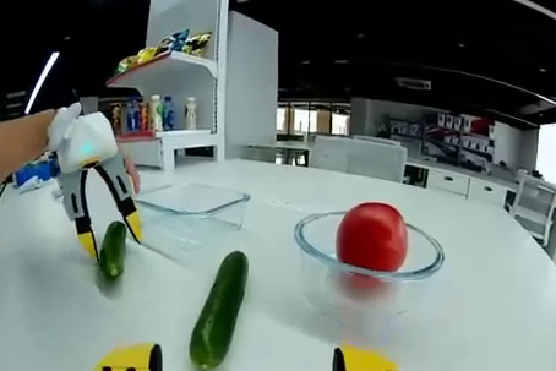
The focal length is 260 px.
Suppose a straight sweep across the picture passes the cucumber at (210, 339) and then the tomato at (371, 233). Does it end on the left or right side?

right

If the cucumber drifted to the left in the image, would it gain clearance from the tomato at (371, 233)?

yes

